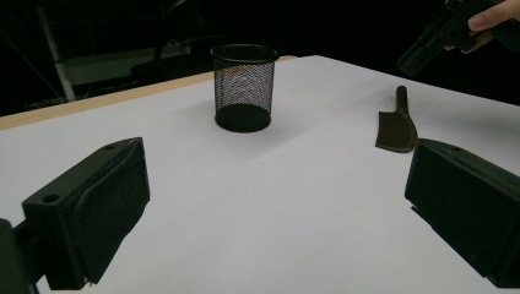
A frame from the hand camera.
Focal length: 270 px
1. Measure the cup @ (243,87) for me, longest side. (in inches) Round it. Answer in JSON.
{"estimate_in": 5}
2. From this photo, how wide is the cup @ (243,87) (inches)? Round it. Answer in JSON.
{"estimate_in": 3}
3. Looking at this photo, is the cup @ (243,87) or the comb @ (397,125) farther from where the picture was taken? Answer in JSON.
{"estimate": "comb"}
